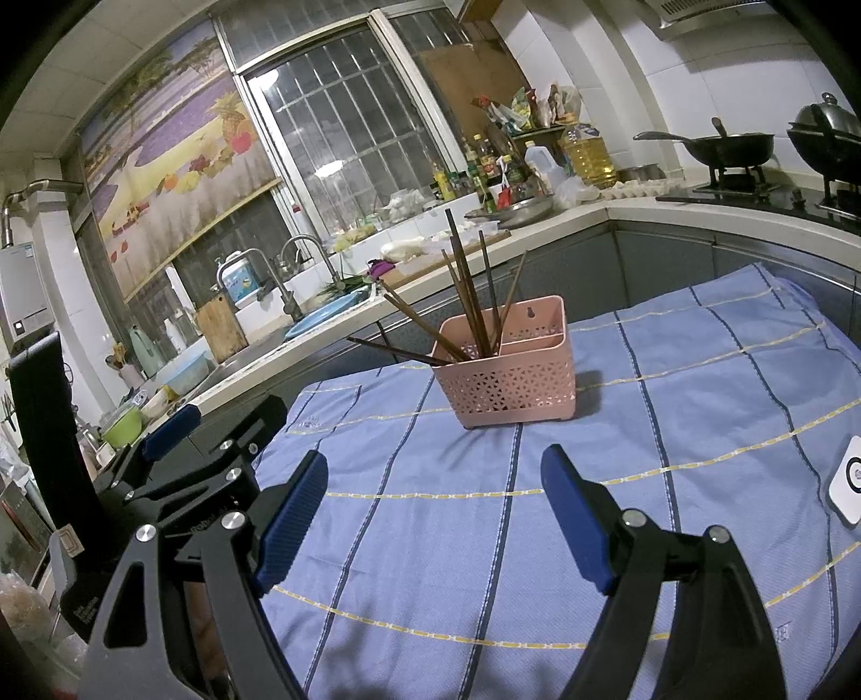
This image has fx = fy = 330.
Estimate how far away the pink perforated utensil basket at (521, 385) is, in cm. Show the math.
Physical size ≈ 15.9 cm
Edge pixels: (436, 379), (572, 355)
Apparent size = √((572 − 436)² + (379 − 355)²) = 138 px
Distance = focal length × physical size ÷ apparent size = 330 × 15.9 ÷ 138 = 38.0 cm
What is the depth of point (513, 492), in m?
0.319
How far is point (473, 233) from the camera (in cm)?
91.4
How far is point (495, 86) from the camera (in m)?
1.092
